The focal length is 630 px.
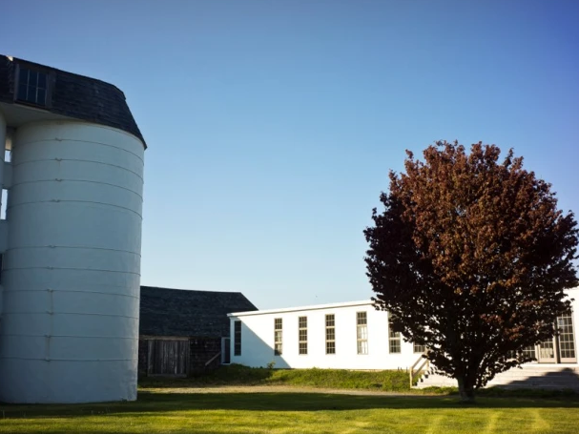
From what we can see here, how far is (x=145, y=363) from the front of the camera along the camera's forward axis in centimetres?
3900

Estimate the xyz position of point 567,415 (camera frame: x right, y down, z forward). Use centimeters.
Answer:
(689, 493, 1564)

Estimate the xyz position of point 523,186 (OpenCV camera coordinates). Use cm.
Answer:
(675, -88, 1831)

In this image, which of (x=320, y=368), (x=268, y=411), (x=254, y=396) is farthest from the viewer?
(x=320, y=368)

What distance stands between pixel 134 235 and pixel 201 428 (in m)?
11.0

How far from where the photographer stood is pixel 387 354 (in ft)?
109

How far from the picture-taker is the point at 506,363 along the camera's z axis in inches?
742

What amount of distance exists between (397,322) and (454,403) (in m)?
3.15

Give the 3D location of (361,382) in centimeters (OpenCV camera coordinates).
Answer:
(360, 820, 3115)

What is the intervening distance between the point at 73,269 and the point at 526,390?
17566mm

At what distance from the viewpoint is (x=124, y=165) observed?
72.6 feet

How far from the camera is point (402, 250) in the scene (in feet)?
64.4

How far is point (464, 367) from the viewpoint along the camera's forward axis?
19226mm

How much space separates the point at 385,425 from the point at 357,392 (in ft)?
46.0

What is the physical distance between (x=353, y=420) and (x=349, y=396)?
32.1 feet

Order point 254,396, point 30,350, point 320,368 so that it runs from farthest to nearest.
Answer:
point 320,368 > point 254,396 > point 30,350

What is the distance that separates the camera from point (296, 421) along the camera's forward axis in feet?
46.8

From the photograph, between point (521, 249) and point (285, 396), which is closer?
point (521, 249)

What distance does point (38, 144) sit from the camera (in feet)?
69.7

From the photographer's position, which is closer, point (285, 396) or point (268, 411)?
point (268, 411)

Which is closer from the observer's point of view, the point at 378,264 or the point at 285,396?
the point at 378,264

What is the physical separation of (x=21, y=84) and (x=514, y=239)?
16123mm

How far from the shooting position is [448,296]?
61.6 feet
